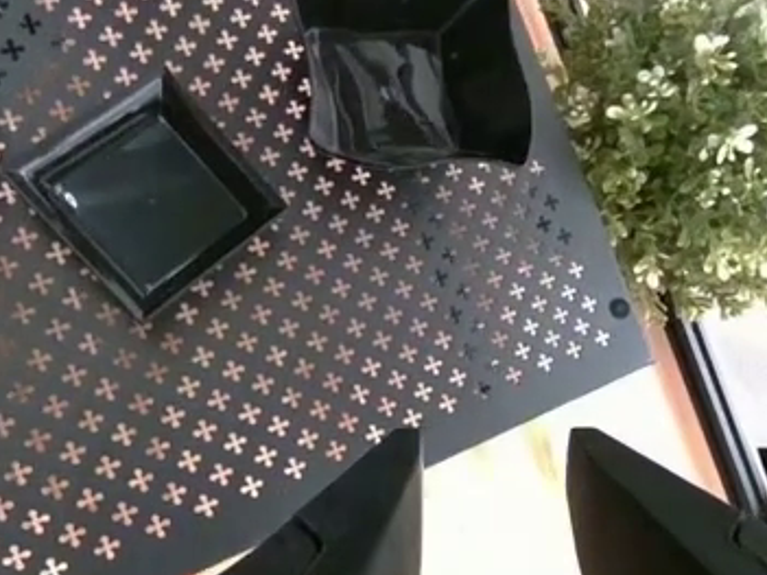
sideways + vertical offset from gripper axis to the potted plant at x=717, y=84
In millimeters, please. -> 112 to the right, then 50 up
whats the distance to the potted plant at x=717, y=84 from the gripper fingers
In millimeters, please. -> 263
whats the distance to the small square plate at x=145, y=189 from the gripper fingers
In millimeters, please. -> 178
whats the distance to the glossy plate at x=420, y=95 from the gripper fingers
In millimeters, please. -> 218
